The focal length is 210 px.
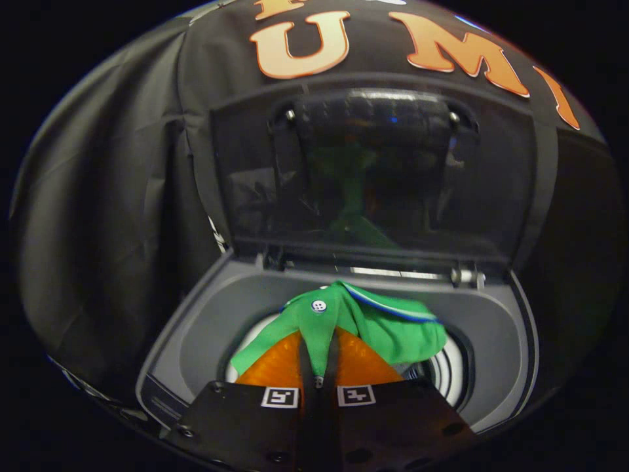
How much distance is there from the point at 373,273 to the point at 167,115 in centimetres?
75.6

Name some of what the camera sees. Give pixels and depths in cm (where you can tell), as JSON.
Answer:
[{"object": "white button", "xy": [318, 306]}, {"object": "green fabric garment", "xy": [346, 324]}, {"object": "dark see-through lid", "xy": [371, 177]}, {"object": "grey top-loading washing machine", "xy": [202, 335], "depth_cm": 19.5}]

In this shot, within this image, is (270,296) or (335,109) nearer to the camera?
(335,109)

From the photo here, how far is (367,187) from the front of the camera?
0.21 meters

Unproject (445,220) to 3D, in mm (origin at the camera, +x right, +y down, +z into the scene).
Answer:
(145, -20, 203)

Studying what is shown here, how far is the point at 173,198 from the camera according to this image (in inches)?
22.19

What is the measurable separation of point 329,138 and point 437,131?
110 millimetres

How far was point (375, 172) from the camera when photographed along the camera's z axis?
0.659 ft

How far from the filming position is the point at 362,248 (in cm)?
24.8

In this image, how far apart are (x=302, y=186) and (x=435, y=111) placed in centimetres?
17.4

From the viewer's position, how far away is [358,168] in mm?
203

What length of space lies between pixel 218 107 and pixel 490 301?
1.412 ft

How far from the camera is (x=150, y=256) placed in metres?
0.50

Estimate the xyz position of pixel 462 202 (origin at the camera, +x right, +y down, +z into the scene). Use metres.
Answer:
(0.160, -0.043, 0.186)

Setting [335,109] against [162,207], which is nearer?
[335,109]

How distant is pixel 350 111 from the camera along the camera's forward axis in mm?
164

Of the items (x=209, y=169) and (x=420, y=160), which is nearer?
(x=420, y=160)

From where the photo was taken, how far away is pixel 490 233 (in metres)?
0.19
